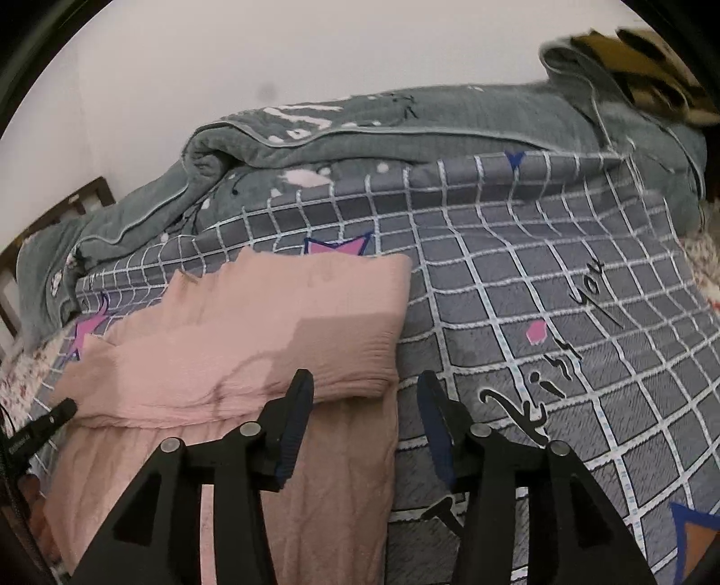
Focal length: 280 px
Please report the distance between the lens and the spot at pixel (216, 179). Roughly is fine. ~14in
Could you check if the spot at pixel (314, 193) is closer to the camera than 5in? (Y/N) N
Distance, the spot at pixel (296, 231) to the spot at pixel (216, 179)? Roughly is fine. ~7in
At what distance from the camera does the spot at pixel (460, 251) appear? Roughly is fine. ~10in
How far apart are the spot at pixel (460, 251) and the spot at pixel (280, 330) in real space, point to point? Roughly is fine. ~7in
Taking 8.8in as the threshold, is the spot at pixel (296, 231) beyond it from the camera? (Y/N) Y
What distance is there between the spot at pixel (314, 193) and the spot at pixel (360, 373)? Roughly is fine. ~10in
